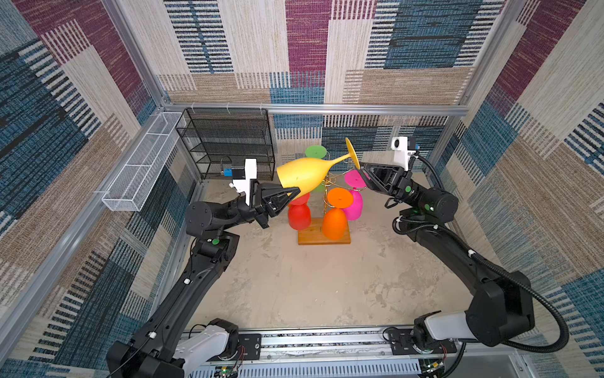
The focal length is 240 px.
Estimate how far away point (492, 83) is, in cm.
83.5
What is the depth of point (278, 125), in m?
1.063
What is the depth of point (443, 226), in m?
0.566
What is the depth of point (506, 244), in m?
0.793
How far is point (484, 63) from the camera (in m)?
0.841
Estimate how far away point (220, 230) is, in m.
0.491
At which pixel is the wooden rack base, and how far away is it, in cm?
(313, 234), 99.3 cm
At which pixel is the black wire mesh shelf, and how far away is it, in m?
(209, 137), 1.099 m
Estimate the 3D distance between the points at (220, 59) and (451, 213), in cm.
86.3
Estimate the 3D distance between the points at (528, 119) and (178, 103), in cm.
119.7
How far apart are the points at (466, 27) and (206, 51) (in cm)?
86.4
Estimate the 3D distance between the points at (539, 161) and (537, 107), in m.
0.153
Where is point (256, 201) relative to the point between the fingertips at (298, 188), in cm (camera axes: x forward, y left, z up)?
-3.2, 8.4, -2.6
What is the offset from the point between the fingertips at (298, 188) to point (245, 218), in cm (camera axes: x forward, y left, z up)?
0.2, 11.5, -6.5
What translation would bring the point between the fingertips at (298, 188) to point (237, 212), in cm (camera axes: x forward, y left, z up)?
-0.6, 12.8, -5.0
